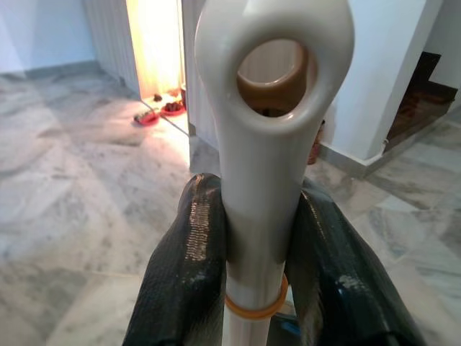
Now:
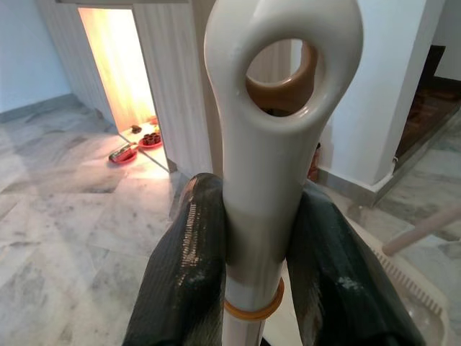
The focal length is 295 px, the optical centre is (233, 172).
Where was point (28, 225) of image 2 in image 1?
[65, 164]
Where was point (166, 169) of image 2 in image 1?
[186, 132]
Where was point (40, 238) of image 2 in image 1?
[77, 174]
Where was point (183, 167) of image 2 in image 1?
[203, 130]
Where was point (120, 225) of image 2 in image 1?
[147, 171]
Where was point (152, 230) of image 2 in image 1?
[174, 177]
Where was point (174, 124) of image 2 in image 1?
[202, 90]
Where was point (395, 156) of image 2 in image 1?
[386, 139]
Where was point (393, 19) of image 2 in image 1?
[397, 19]
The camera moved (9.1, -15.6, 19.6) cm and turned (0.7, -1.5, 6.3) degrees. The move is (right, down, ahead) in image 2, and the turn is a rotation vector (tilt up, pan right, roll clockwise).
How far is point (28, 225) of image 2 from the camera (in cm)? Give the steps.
In image 1: (65, 164)
Lens distortion: small
Without the rotation = (65, 164) rotated by (-0.7, 1.5, -6.3) degrees = (75, 185)
Disparity in x = 75 - 28 = 47 px
Pixels from centre = 75 - 233 = -158 px
Depth = (focal length · move right - pixels from centre · move ahead) / disparity = (295 · 9.1 - (-158) · 19.6) / 47 = (2684.5 - (-3096.8)) / 47 = 5781.3 / 47 = 123.0 cm
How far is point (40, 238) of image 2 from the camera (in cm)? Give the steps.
In image 1: (77, 174)
Lens distortion: small
Without the rotation = (77, 174) rotated by (-0.7, 1.5, -6.3) degrees = (88, 194)
Disparity in x = 88 - 40 = 48 px
Pixels from centre = 88 - 233 = -145 px
Depth = (focal length · move right - pixels from centre · move ahead) / disparity = (295 · 9.1 - (-145) · 19.6) / 48 = (2684.5 - (-2842)) / 48 = 5526.5 / 48 = 115.1 cm
